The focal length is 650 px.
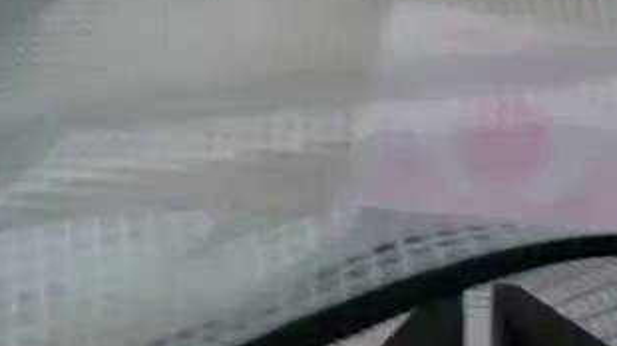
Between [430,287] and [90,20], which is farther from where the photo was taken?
[90,20]

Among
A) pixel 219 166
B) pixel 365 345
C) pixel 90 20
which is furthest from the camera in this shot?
pixel 90 20

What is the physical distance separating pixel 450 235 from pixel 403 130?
30mm

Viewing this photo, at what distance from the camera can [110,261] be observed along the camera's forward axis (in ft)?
0.56

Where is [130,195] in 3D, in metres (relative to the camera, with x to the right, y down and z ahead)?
(-0.045, 0.006, 0.176)

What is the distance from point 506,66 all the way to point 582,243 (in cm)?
5.1

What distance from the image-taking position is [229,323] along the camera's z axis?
15.8cm

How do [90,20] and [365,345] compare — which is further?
[90,20]

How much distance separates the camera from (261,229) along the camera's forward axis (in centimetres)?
16.5

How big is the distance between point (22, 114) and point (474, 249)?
0.424ft

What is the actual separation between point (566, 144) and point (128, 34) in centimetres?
12.6

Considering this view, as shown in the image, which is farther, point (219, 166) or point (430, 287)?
point (219, 166)

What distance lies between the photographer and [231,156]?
174mm

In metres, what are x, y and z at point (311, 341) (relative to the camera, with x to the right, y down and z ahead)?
(0.001, 0.039, 0.152)

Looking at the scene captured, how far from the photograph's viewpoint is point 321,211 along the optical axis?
16.3cm

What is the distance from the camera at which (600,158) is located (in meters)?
0.15

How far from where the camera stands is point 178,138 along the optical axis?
0.589 feet

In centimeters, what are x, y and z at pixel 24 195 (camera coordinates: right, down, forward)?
(-7.3, 0.6, 18.4)

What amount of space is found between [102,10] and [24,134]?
0.138 feet

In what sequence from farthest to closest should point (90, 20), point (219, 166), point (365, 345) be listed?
point (90, 20) → point (219, 166) → point (365, 345)

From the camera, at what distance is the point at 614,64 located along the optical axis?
0.16 meters

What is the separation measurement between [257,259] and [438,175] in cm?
4.9

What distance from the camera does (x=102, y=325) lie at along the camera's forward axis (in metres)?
0.17
